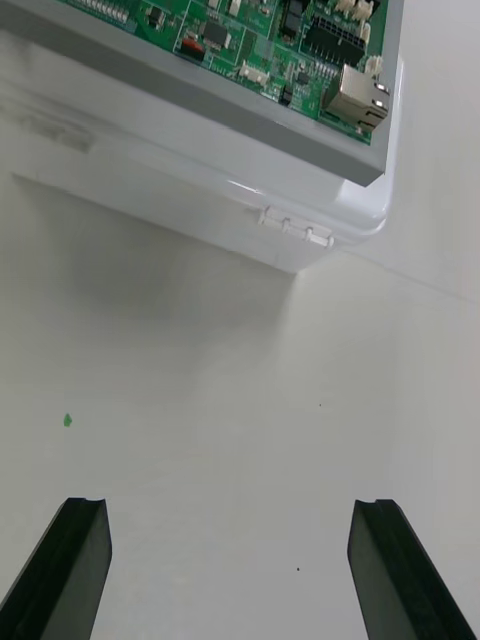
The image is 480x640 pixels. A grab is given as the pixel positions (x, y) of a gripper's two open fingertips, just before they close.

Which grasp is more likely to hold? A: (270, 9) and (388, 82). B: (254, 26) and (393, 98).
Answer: A

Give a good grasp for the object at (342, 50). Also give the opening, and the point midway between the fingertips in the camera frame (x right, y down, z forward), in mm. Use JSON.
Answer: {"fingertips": [[264, 25], [391, 64]], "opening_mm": 69, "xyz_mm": [47, -132, 186]}

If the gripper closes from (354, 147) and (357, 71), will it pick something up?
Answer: Yes

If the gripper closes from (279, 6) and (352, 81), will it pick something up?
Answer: No

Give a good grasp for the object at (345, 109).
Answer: [[293, 86], [402, 123]]

